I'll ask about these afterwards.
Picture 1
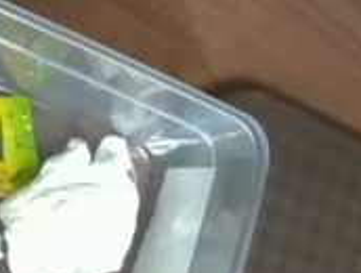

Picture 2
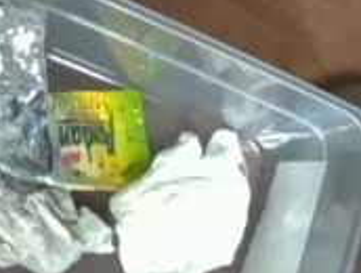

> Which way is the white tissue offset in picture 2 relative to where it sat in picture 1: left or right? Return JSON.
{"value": "right"}
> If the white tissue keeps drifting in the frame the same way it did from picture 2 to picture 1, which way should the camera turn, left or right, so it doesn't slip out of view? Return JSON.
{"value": "left"}
